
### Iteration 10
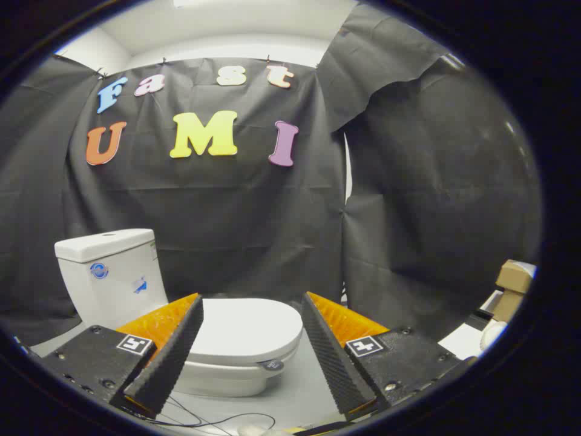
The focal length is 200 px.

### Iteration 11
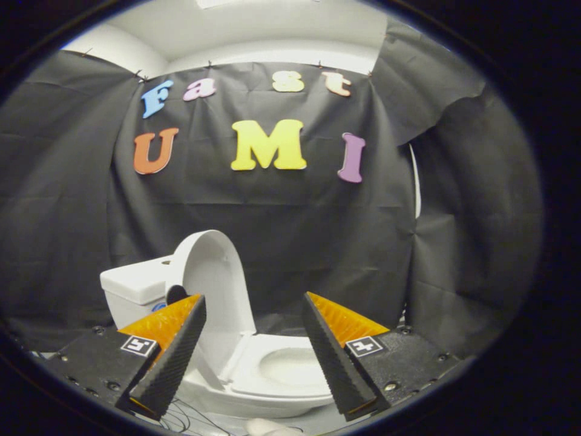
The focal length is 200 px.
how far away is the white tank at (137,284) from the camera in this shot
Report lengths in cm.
approx. 21.5 centimeters
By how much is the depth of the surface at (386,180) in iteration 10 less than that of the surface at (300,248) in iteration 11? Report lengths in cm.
28.8 centimeters
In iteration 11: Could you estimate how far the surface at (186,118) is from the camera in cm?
approx. 90.8 centimeters
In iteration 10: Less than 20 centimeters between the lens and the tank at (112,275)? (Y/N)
N
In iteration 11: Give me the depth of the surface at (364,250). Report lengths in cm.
approx. 101.0 centimeters
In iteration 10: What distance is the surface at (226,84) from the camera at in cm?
approx. 91.3 centimeters
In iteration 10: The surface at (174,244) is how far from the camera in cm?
approx. 98.2 centimeters
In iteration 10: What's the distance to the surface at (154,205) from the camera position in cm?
approx. 91.1 centimeters
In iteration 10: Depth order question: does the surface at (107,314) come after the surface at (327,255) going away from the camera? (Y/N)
N
